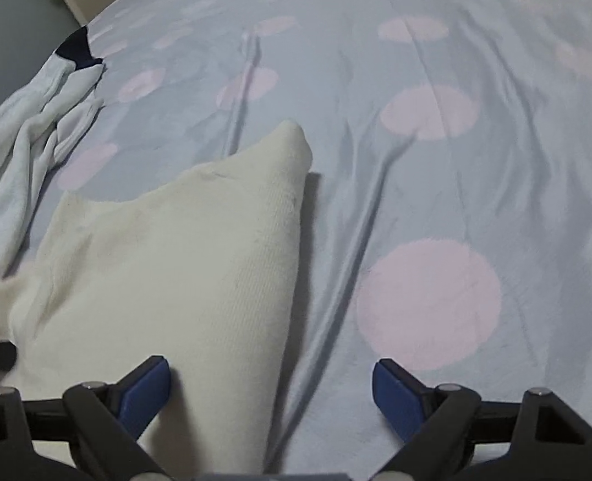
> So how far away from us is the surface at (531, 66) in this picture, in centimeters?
28.0 centimeters
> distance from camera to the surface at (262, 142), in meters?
0.238 meters
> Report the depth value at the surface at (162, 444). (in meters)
0.133 meters
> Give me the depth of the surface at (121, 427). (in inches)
2.8 inches
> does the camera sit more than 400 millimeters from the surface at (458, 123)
no
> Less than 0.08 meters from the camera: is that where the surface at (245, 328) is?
no
